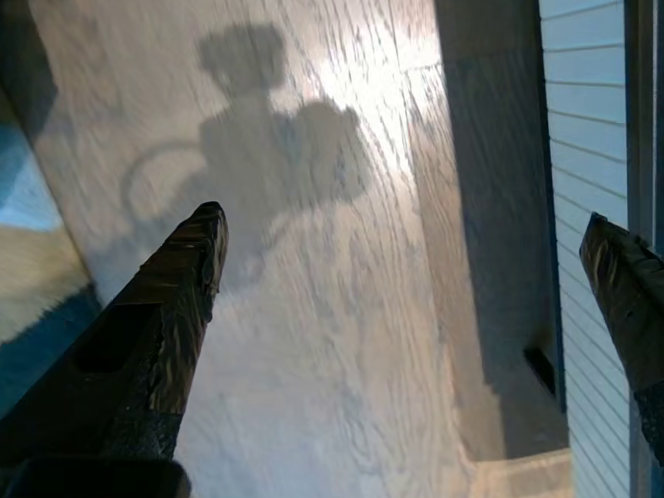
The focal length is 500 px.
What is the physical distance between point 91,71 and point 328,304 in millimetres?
322

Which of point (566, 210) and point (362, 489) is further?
point (362, 489)

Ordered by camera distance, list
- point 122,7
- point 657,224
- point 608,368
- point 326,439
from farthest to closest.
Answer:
point 326,439, point 122,7, point 608,368, point 657,224

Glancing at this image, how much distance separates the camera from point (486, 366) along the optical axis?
1.902 feet

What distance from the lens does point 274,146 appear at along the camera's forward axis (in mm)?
503

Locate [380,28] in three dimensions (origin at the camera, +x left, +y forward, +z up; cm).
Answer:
(-4.5, 47.0, 20.9)

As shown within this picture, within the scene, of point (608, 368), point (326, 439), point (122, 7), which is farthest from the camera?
point (326, 439)

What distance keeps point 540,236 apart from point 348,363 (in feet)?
0.850

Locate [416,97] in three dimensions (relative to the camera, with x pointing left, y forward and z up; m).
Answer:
(-0.084, 0.490, 0.150)

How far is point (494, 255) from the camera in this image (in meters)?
0.540

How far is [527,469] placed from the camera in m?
0.637

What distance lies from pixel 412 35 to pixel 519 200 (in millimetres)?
201

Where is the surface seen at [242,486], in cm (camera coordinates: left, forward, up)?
(11.2, 61.9, -29.6)

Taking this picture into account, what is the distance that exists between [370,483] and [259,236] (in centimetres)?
35.2

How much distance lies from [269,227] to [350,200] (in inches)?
3.54

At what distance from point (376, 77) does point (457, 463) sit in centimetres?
48.0

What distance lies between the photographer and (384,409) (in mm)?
594

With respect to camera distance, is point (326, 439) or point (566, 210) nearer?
point (566, 210)

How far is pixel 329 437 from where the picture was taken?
60.4 centimetres

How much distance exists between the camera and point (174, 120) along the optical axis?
0.488 metres

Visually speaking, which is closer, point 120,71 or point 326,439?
point 120,71

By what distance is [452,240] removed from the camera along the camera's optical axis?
0.535 metres

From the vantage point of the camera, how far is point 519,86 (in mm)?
486
